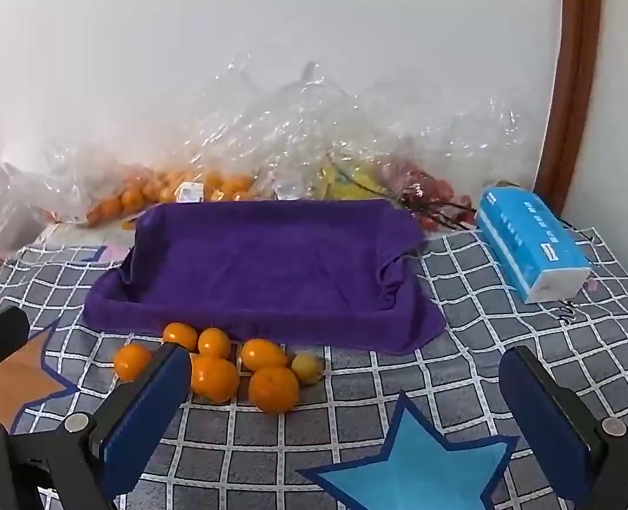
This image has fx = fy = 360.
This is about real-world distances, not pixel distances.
Any idea how far the spot at pixel 511,315 is from the spot at pixel 394,377? A rough figure will do.
Answer:
15 cm.
If I'm looking through this camera, how far away is the spot at pixel 420,442? A rough figure will do.
Answer:
25 cm.
Now find how far the spot at pixel 253,208 is from the spot at pixel 327,419. A rough figure will do.
Answer:
31 cm.
